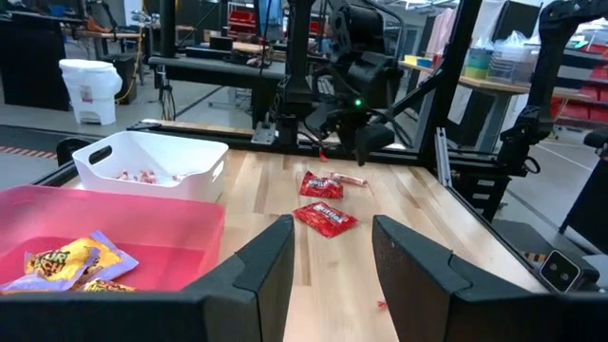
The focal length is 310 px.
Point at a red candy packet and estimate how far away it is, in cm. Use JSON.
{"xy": [324, 218], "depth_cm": 49.6}
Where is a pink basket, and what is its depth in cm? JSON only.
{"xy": [167, 231], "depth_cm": 38.9}
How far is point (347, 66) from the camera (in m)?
0.492
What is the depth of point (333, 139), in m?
0.853
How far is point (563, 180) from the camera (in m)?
3.357
